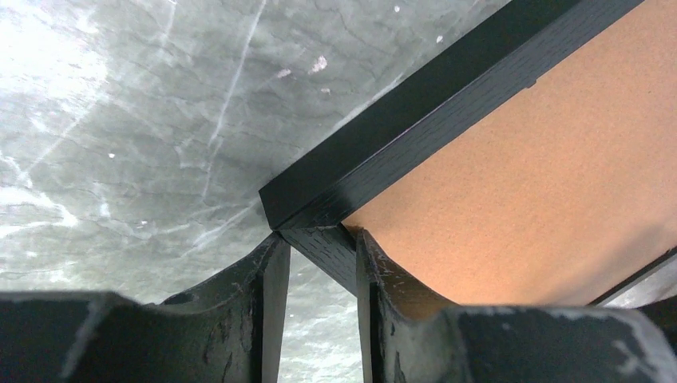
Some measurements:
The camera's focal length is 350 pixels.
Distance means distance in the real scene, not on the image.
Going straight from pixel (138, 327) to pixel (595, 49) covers 7 inches.
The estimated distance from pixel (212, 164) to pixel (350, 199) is 2 inches.
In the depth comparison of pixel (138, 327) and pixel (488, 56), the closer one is pixel (138, 327).
